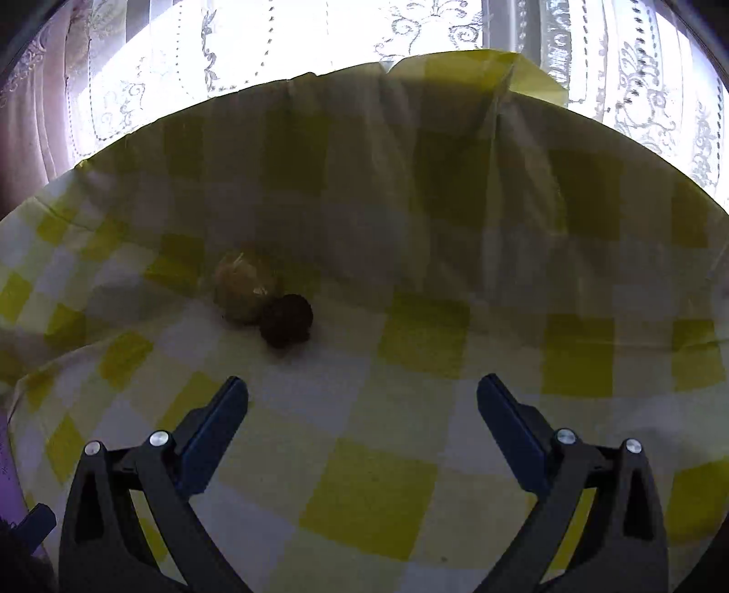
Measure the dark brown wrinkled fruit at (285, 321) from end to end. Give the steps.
True size ≈ 3.2 cm
Edges: (278, 298), (293, 343)
Size in pixels = √((293 − 278)² + (343 − 298)²) = 47 px
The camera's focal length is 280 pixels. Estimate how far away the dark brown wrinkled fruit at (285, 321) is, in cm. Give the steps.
Distance from the camera = focal length × true size / size in pixels = 280 × 3.2 / 47 = 19.1 cm
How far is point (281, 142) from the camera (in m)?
0.16
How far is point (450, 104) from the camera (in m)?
0.13
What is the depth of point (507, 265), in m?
0.17
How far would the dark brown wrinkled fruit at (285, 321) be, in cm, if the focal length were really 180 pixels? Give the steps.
Distance from the camera = focal length × true size / size in pixels = 180 × 3.2 / 47 = 12.3 cm
